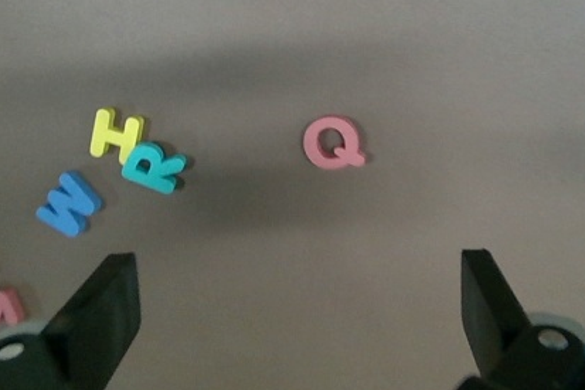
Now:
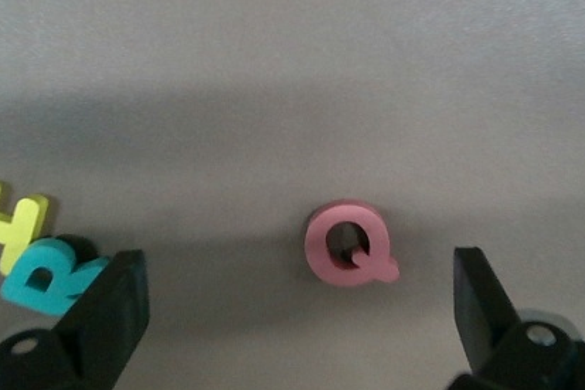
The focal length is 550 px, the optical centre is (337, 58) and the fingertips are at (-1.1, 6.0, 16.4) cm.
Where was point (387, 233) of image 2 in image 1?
[357, 135]
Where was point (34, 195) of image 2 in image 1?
[135, 115]
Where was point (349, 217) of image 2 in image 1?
[331, 125]
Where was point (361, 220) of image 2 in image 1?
[339, 127]
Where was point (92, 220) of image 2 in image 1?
[171, 130]
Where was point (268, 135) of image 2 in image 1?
[278, 73]
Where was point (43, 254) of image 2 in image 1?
[144, 151]
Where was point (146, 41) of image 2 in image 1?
[197, 15]
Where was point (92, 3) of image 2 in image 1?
out of view
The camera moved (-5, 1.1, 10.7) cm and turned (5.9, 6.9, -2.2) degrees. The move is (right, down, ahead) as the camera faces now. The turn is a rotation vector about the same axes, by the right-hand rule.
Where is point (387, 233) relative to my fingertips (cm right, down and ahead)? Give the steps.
Same point in image 1: (357, 135)
Lens distortion: small
With the camera's turn undone = (357, 135) rotated by (-5.9, -6.9, 2.2) degrees = (286, 194)
Parallax in x = 286 - 387 = -101 px
Pixels from centre = 286 - 337 = -51 px
Depth = (focal length * move right - pixels from centre * move ahead) / parallax = (550 * (-5) - (-51) * 10.7) / (-101) = (-2750 - (-545.7)) / (-101) = -2204.3 / (-101) = 21.8 cm
Right of the camera = (x - centre x) * depth / focal length = (387 - 337) * 21.8 / 550 = 2.0 cm
Down from the camera = (y - centre y) * depth / focal length = (233 - 58) * 21.8 / 550 = 6.9 cm
Offset = (right, down, depth) - fingertips = (2.0, 6.9, 21.8) - (-1.1, 6.0, 16.4) = (3.1, 0.9, 5.4) cm
Would the fingertips close on that exact spot? no
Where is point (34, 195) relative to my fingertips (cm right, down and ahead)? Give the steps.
Same point in image 1: (135, 115)
Lens distortion: small
With the camera's turn undone = (135, 115) rotated by (-5.9, -6.9, 2.2) degrees = (49, 168)
Parallax in y = 168 - 195 = -27 px
Pixels from centre = 168 - 58 = 110 px
Depth = (focal length * move down - pixels from centre * move ahead) / parallax = (550 * 1.1 - 110 * 10.7) / (-27) = (605 - 1177) / (-27) = -572 / (-27) = 21.2 cm
Right of the camera = (x - centre x) * depth / focal length = (34 - 337) * 21.2 / 550 = -11.7 cm
Down from the camera = (y - centre y) * depth / focal length = (195 - 58) * 21.2 / 550 = 5.3 cm
Offset = (right, down, depth) - fingertips = (-11.7, 5.3, 21.2) - (-1.1, 6.0, 16.4) = (-10.6, -0.7, 4.8) cm
Would the fingertips close on that exact spot? no
